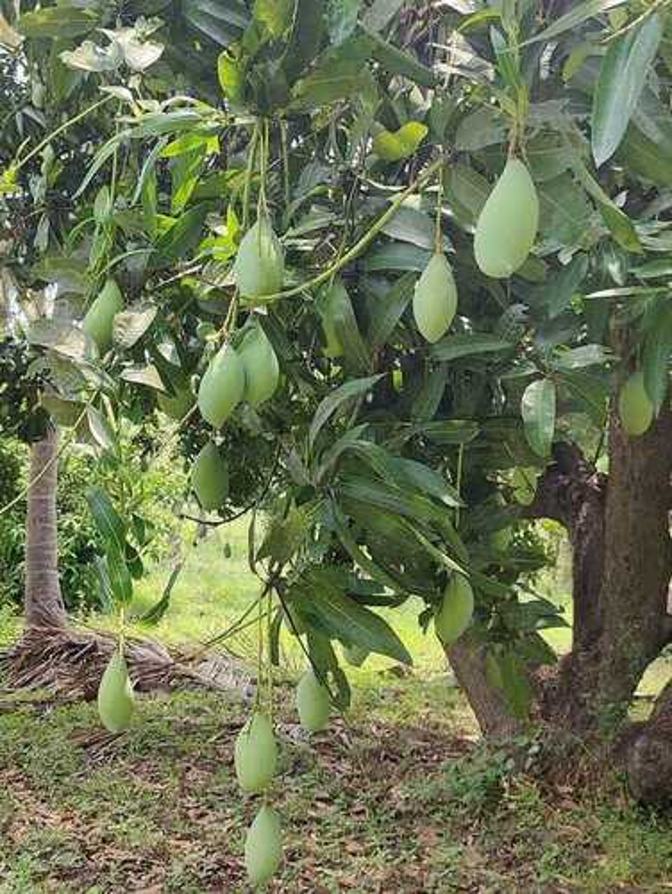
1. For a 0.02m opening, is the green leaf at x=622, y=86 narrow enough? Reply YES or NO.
NO.
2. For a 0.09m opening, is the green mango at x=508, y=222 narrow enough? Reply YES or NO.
YES.
